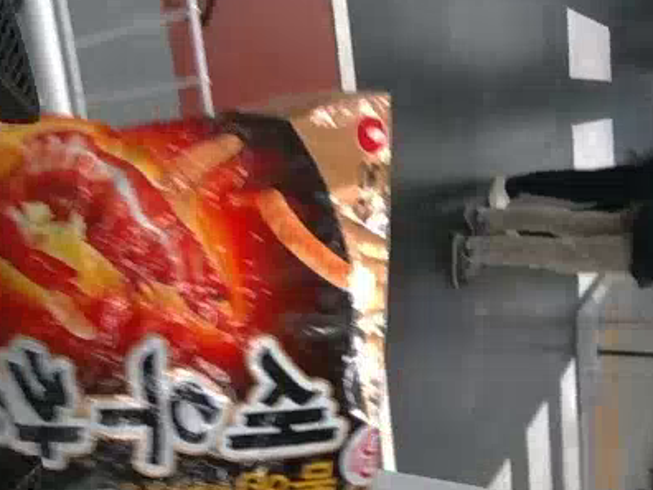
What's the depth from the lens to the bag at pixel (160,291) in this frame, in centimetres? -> approx. 21.3 centimetres
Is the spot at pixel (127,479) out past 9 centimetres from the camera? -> yes
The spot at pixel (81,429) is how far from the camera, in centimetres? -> approx. 20.8 centimetres
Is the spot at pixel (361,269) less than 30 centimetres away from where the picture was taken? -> yes
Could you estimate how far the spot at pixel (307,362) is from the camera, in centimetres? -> approx. 22.0 centimetres
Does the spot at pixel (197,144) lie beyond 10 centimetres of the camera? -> yes
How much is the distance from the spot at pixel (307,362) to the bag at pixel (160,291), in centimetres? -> approx. 5.5 centimetres
